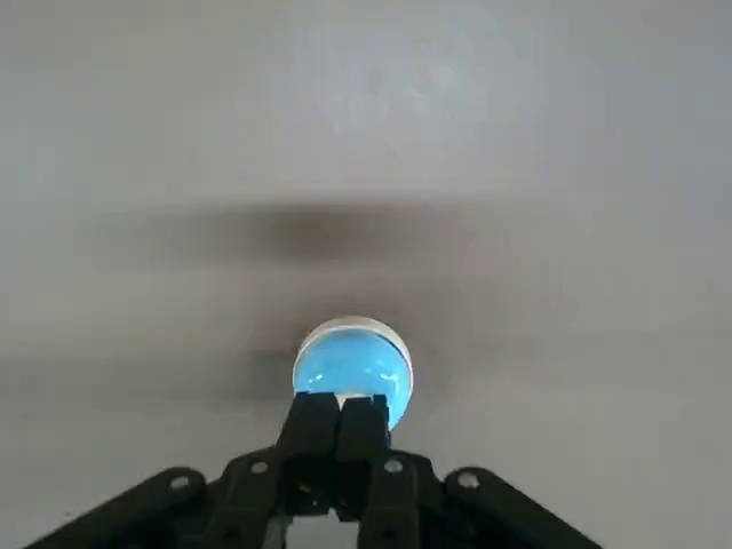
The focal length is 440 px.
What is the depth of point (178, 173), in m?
0.211
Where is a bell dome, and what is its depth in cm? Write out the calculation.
Pixel: (352, 366)
Endpoints: (303, 345), (412, 386)
Size in the image = √((412 − 303)² + (386 − 345)²) = 116 px
True size ≈ 5.9 cm
Depth = focal length × true size / size in the image = 440 × 5.9 / 116 = 22.4 cm
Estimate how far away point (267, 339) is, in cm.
23.3
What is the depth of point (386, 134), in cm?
20.7
